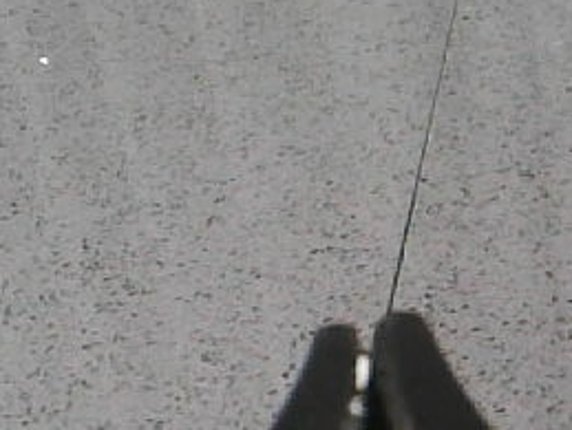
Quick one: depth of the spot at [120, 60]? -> ~51.2cm
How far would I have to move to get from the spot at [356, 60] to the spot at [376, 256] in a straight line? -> ~13.1cm
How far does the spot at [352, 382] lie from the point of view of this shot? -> ~9.9cm
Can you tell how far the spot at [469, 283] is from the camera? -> ~37.4cm
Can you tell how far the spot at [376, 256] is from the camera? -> ~39.0cm
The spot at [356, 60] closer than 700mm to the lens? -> yep
